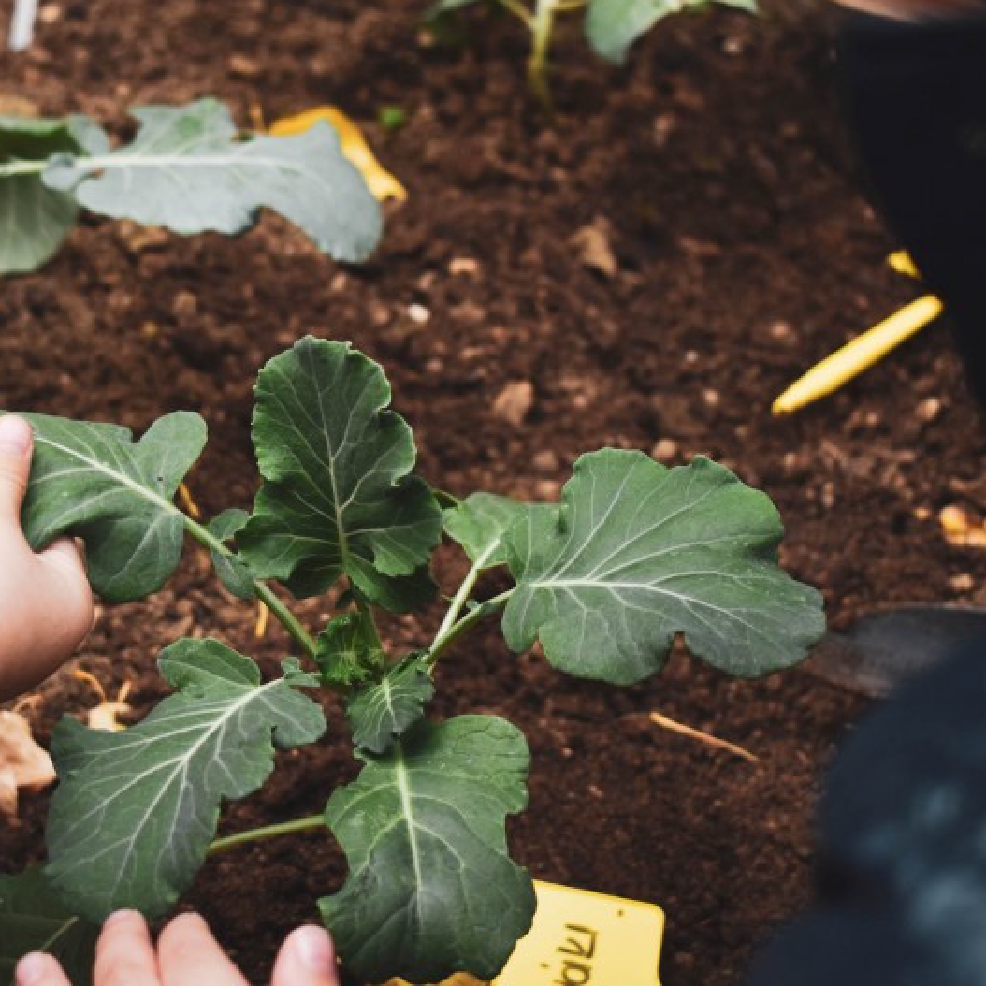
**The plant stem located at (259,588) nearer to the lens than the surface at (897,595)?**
yep

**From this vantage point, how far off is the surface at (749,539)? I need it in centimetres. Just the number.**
76.7

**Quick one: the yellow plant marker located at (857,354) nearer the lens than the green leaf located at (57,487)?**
nope

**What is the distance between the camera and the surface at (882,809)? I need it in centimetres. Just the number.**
52.7

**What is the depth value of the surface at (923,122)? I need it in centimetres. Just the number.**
68.9

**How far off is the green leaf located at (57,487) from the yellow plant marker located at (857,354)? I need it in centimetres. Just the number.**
41.4

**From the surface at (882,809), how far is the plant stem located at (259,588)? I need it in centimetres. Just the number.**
31.3

